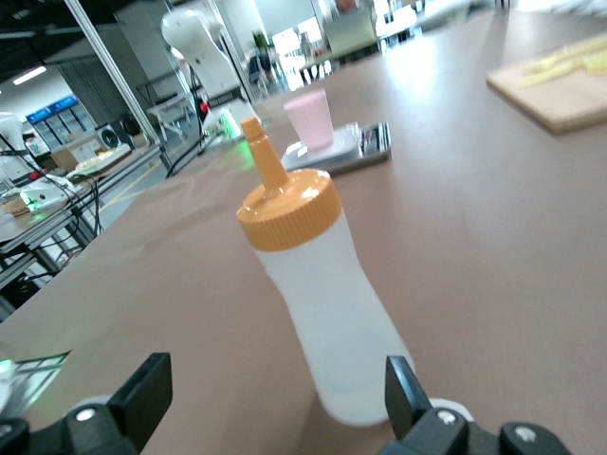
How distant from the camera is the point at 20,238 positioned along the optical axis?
129.7cm

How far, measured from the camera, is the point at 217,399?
0.978 feet

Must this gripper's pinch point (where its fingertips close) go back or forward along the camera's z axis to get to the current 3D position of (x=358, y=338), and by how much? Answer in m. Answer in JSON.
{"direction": "forward", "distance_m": 0.041}

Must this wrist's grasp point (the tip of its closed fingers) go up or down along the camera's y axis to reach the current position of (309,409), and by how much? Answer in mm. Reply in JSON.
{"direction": "down", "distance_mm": 68}

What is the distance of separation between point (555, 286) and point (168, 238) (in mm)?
582

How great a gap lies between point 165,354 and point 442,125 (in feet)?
2.004

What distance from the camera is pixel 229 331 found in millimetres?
367

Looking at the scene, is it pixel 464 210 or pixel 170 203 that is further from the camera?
pixel 170 203

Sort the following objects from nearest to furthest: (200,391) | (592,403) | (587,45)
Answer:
(592,403), (200,391), (587,45)

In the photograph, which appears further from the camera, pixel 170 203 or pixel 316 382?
pixel 170 203

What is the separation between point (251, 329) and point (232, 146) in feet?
2.852

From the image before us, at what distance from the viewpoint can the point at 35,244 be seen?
1340 millimetres

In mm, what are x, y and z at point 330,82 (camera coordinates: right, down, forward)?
(101, -598, 1498)

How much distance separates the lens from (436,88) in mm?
843

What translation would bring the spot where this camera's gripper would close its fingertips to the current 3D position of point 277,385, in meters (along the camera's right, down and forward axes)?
(-0.012, 0.063, 0.124)

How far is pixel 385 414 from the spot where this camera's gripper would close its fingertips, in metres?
0.104

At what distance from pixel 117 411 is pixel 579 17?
48.78 inches

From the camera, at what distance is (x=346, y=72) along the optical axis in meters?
1.557

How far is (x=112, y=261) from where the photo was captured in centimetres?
66.5

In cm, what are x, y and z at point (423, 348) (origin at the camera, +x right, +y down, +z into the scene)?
(8.6, 8.7, 26.7)

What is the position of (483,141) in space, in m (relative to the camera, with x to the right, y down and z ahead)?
(0.253, -0.125, 0.519)

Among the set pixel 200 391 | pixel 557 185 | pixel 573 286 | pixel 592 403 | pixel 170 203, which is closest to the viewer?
pixel 592 403

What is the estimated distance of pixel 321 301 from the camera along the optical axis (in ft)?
0.634

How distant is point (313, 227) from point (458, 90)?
28.94 inches

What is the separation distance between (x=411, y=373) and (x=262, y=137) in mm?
123

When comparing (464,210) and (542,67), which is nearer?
(464,210)

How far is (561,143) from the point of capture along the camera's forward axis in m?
0.438
